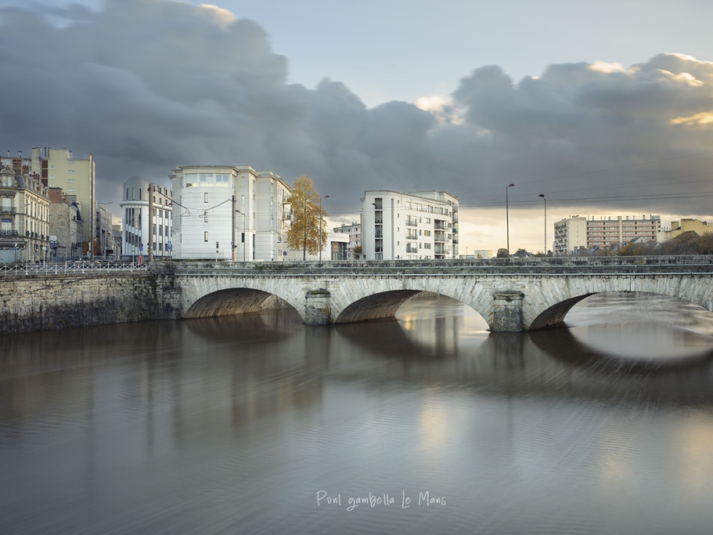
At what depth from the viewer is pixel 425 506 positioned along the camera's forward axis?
46.0 ft

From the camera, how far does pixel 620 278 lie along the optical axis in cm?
3611

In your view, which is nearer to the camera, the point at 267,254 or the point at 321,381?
the point at 321,381

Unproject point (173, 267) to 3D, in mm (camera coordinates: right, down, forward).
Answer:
(-18126, 6, 55162)

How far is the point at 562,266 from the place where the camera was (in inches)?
1483

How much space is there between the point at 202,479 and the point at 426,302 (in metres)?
65.9

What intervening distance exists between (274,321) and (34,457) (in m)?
39.4

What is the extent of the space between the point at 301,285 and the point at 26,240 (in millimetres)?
41347

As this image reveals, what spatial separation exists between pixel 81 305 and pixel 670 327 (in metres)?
50.9

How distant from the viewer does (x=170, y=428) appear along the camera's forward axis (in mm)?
20388

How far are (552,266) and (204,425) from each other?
86.7ft

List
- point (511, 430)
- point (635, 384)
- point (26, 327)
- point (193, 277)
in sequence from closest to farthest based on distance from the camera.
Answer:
1. point (511, 430)
2. point (635, 384)
3. point (26, 327)
4. point (193, 277)

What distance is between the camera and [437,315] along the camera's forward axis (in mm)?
61231

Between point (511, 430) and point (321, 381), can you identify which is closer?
point (511, 430)

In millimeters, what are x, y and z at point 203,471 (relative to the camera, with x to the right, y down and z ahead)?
(-4431, 5903, 16103)

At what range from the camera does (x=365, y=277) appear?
45.5m

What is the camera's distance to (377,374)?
30.1 m

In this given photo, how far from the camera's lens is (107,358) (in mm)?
34643

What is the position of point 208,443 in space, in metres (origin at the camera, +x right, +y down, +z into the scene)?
(-4.94, 5.89, 18.63)

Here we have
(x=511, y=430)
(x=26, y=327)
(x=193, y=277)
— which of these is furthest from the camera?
(x=193, y=277)

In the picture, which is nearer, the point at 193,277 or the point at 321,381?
the point at 321,381

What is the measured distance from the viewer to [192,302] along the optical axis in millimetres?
55171

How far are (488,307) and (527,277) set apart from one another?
3770 millimetres
